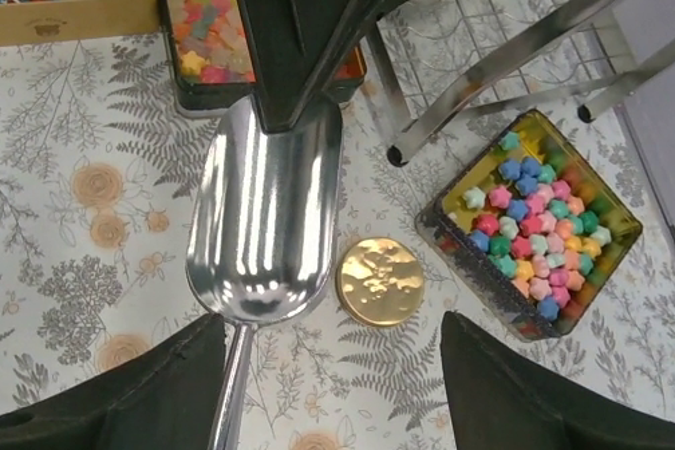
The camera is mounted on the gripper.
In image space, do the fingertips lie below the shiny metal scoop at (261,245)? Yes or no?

Yes.

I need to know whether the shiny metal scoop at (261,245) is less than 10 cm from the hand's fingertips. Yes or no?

yes

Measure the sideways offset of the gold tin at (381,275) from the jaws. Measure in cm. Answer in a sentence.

The horizontal offset in the image from the tool tip to the gold tin at (381,275) is 3.9 cm to the right.

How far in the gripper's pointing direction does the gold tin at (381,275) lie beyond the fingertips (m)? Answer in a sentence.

The forward distance from the fingertips along the approach axis to the gold tin at (381,275) is 0.215 m.

